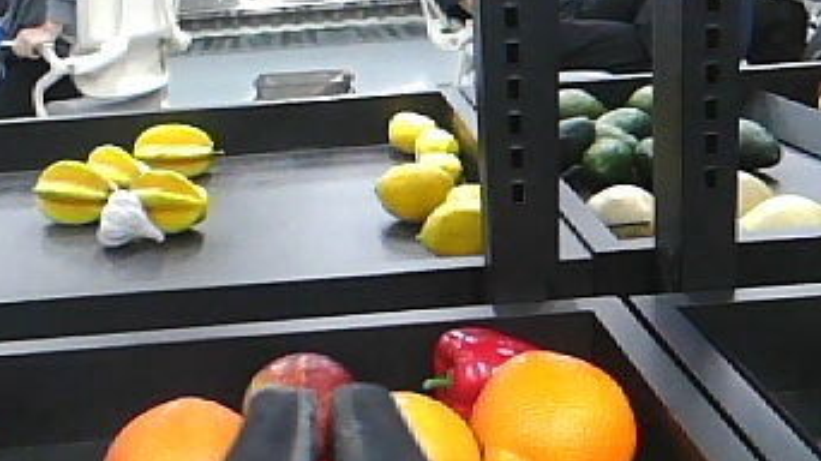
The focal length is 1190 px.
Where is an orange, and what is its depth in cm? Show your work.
Pixel: (550, 418)
Edges: (476, 435), (634, 435)
Size in pixels = 634 - 476 = 158 px
Real size ~ 9.0 cm
Distance from the camera = focal length * real size / size in pixels = 1190 * 9.0 / 158 = 67.8 cm
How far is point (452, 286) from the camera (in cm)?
94.0
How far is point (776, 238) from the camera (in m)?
0.940
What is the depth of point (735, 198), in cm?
84.6
